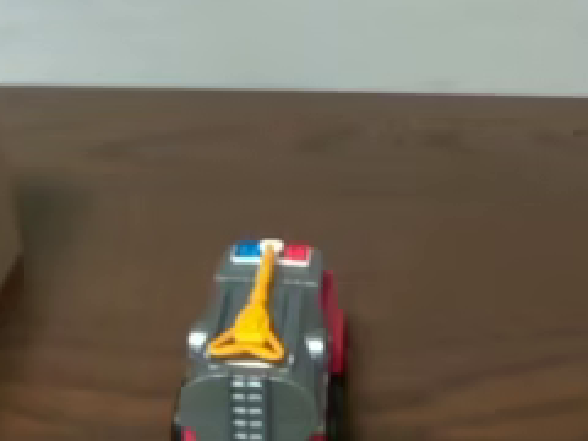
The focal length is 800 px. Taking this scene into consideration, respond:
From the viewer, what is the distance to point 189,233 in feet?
1.48

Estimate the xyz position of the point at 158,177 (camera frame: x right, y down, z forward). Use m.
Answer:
(-0.085, -0.027, 0.507)

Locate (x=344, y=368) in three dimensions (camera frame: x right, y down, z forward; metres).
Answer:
(0.022, 0.064, 0.345)

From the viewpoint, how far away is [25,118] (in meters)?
0.58

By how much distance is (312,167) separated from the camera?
0.52 m

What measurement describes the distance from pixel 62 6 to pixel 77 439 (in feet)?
1.22

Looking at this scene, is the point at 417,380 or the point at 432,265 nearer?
the point at 417,380

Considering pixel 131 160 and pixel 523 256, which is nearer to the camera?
pixel 523 256

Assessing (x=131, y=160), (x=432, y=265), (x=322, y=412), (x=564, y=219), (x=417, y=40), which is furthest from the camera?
(x=417, y=40)

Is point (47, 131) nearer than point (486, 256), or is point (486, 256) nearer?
point (486, 256)

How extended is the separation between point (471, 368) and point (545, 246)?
0.377ft

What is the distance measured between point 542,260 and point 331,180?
14.4 cm

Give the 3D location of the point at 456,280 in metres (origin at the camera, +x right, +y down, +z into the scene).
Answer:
(0.085, 0.031, 0.411)

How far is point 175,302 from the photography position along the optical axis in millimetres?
399

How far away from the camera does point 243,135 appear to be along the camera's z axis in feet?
1.82

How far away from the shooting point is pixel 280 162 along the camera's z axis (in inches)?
20.62

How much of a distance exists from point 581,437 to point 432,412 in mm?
61

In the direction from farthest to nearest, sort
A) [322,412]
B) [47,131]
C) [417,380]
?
[47,131] > [417,380] > [322,412]

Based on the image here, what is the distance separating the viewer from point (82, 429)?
0.33 metres

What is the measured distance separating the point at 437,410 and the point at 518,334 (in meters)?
0.07

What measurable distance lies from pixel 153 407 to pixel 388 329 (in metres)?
0.12

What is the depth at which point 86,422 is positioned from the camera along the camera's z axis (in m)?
0.33

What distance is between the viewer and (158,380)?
35.1 centimetres
